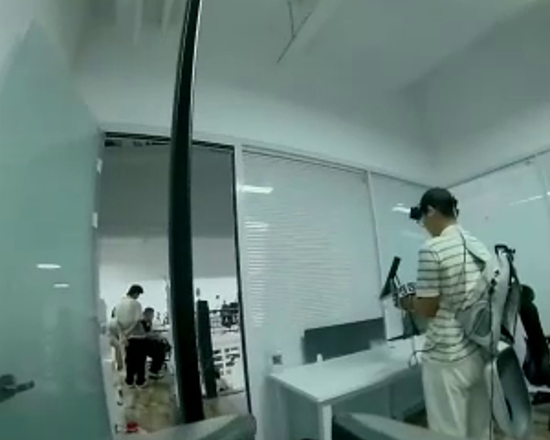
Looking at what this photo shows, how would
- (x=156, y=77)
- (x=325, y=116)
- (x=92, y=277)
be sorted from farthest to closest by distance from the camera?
(x=325, y=116), (x=156, y=77), (x=92, y=277)

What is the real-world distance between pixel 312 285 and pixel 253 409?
952mm

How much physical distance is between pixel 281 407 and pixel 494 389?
1284 mm

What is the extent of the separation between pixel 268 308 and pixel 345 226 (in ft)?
3.106

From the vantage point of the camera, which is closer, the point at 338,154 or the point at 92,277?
the point at 92,277

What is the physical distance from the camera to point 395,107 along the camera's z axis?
3.005 metres

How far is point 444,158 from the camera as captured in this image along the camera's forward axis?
2.942 m

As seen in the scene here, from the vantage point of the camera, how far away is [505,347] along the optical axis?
938 mm

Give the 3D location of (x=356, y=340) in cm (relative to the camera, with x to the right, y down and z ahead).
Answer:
(63.6, 91.9, 194.1)

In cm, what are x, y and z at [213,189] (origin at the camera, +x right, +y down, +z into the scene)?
(-43.5, -22.0, 198.1)

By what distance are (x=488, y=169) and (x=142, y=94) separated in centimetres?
319.6

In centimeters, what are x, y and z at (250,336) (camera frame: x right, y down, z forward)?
(-16.4, 72.9, 163.2)

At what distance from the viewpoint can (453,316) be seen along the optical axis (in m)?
1.066

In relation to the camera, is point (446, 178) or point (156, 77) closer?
point (156, 77)

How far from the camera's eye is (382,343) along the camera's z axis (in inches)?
79.97

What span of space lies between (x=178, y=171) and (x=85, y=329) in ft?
4.606

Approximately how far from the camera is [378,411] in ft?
6.083

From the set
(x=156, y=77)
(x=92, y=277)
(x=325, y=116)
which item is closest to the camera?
(x=92, y=277)

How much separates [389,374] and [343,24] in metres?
2.886

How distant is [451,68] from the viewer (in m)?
2.815

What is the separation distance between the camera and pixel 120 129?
1.656 metres

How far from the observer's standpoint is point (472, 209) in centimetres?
265.9
